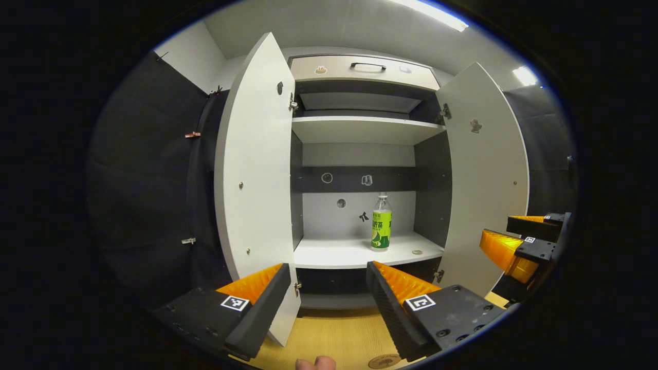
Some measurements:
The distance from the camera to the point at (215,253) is 78.9 cm.
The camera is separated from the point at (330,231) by 67.6 cm.
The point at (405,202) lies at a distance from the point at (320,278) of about 52.8 cm.
